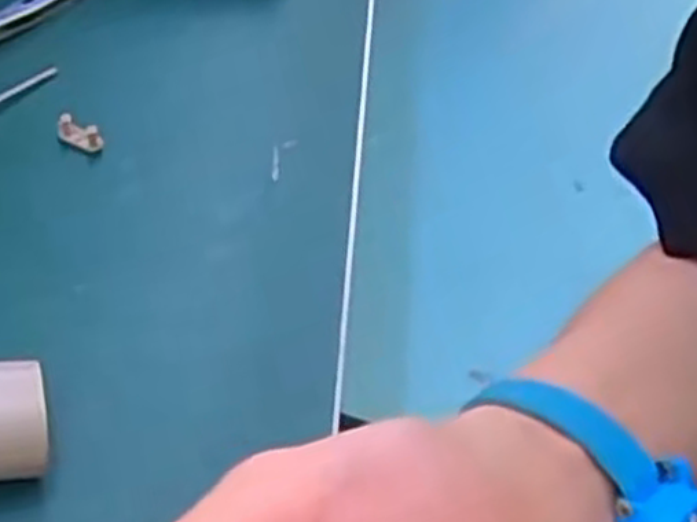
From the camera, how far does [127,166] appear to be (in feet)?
1.190

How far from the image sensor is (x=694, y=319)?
1.086 ft

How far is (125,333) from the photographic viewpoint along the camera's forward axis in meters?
0.317

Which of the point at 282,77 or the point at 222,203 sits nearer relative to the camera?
the point at 222,203

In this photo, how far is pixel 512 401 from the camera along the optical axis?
26.7cm

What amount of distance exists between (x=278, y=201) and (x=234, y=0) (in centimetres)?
12.0

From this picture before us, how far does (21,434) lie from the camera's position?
0.265m

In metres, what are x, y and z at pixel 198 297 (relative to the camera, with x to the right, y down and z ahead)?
(-0.050, 0.012, 0.331)

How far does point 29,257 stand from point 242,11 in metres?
0.163

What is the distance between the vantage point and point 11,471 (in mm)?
265

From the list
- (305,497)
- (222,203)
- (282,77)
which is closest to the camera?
(305,497)

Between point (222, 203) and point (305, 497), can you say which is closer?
point (305, 497)

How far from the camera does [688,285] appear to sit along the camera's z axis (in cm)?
34.8

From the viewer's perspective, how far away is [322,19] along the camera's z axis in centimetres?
43.9

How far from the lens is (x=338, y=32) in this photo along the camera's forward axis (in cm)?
43.5

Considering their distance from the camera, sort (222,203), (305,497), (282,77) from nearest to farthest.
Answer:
(305,497)
(222,203)
(282,77)

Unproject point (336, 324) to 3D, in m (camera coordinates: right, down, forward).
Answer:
(-0.005, 0.021, 0.331)

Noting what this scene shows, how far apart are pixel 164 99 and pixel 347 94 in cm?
7.2

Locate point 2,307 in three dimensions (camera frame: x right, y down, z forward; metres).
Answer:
(-0.112, 0.015, 0.314)

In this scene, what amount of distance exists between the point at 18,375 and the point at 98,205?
0.093 meters

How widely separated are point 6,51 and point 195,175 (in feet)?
0.329

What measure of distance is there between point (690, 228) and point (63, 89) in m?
0.227
